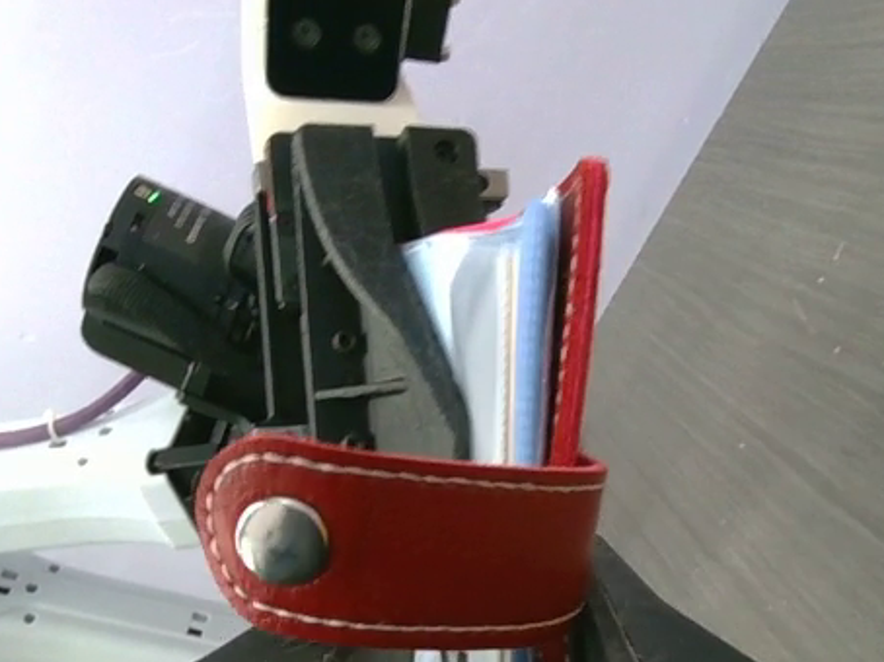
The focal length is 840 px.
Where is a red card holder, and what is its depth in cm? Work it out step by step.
Position in the image: (456, 540)
Edges: (199, 485), (596, 522)
Apparent size = sqrt((596 - 199)^2 + (522 - 485)^2) = 399 px
Actual size: about 4.4 cm
Depth = focal length * actual size / apparent size = 840 * 4.4 / 399 = 9.3 cm
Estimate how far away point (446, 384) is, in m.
0.186
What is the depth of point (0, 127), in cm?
63.2
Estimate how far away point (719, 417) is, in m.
0.499
